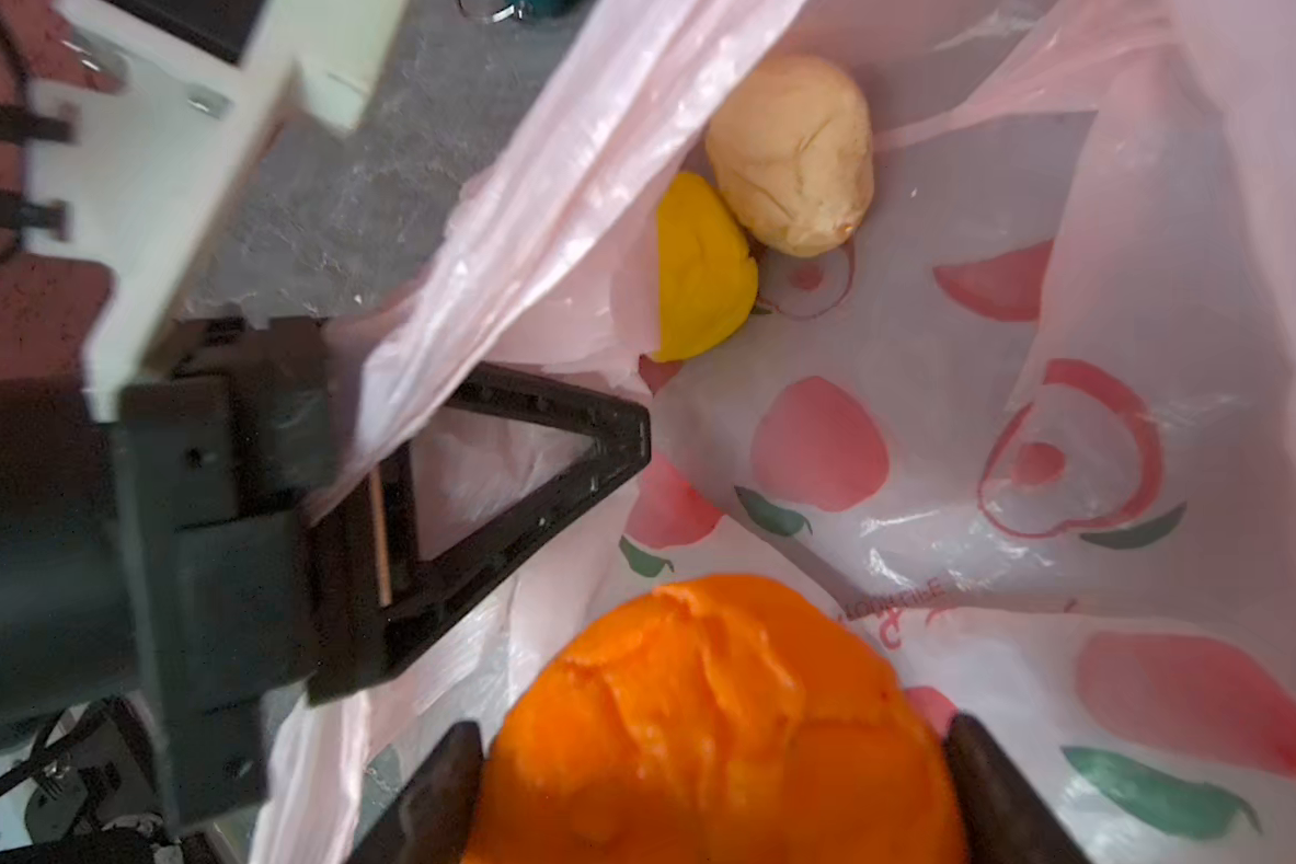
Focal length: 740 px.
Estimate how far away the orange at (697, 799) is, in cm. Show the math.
True span ≈ 5.7 cm
Edge pixels: (480, 799), (956, 799)
Span in pixels = 956 - 480 = 476 px
Distance = focal length * true span / span in pixels = 740 * 5.7 / 476 = 8.9 cm
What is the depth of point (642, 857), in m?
0.079
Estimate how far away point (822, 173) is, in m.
0.280
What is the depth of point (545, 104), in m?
0.106
